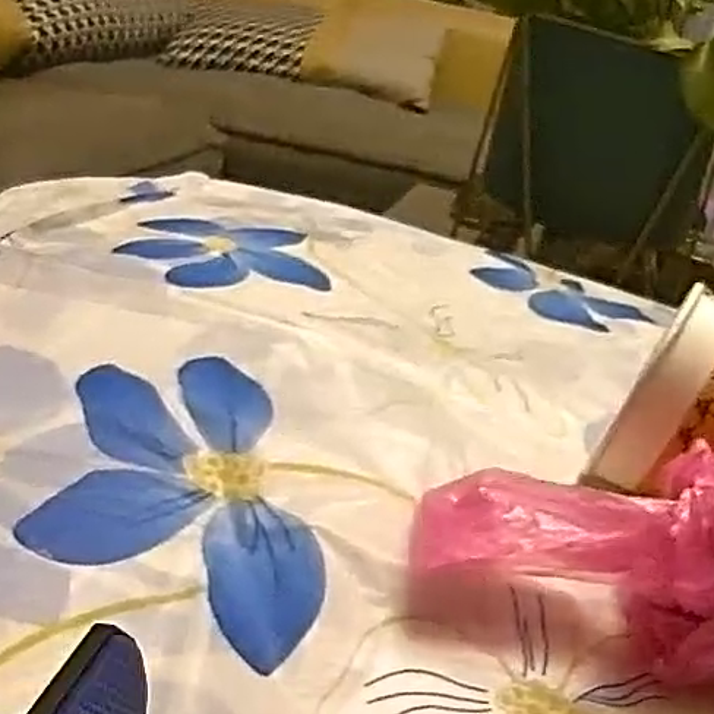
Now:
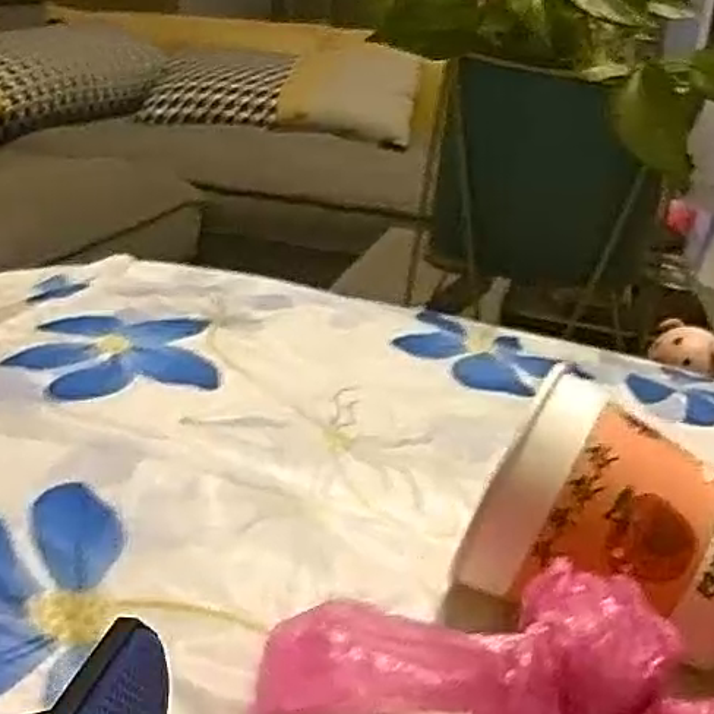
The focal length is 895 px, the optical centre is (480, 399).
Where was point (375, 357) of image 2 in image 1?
[458, 283]
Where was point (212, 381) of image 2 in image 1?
[323, 284]
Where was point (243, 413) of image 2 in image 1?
[358, 313]
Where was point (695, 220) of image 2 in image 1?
[706, 206]
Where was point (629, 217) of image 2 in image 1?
[677, 186]
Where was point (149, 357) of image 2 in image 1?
[258, 258]
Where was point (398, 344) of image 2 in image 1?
[476, 274]
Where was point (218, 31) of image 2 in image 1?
out of view
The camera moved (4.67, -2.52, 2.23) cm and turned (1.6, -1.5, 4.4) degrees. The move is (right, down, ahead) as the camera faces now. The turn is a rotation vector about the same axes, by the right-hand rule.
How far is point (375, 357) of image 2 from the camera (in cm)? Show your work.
Same point in image 1: (458, 283)
Lens distortion: small
Corrected for the turn = (458, 283) rotated by (-1.6, 1.5, -4.4) degrees = (474, 309)
Shift in x = 474 - 375 = 99 px
Pixels from centre = 474 - 480 = -6 px
Depth = (focal length * move right - pixels from centre * move ahead) / shift = (895 * 4.67 - (-6) * 2.23) / 99 = (4179.65 - (-13.38)) / 99 = 4193.03 / 99 = 42.4 cm
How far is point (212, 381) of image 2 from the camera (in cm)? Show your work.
Same point in image 1: (323, 284)
Lens distortion: too large to triangulate
Depth: about 34.1 cm
